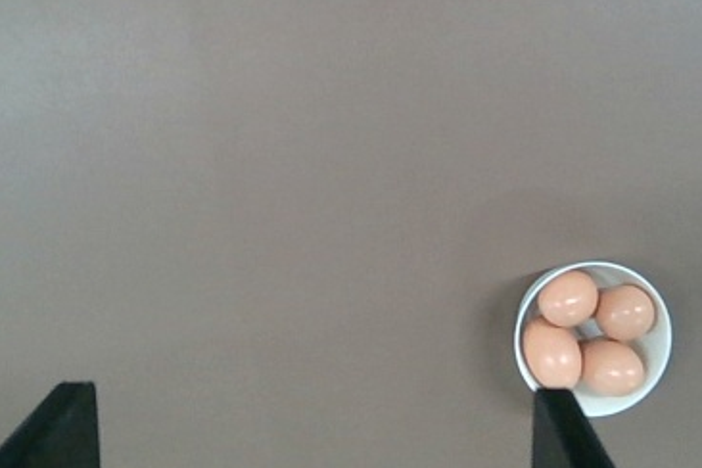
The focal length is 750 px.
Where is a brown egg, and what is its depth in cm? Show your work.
Pixel: (616, 371)
Endpoints: (584, 368), (643, 368)
Span in pixels = 643 - 584 = 59 px
Real span ≈ 4.4 cm
Depth = focal length · real span / span in pixels = 750 · 4.4 / 59 = 55.9 cm
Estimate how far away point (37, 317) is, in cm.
59.2
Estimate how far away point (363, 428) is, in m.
0.600
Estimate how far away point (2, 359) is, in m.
0.593
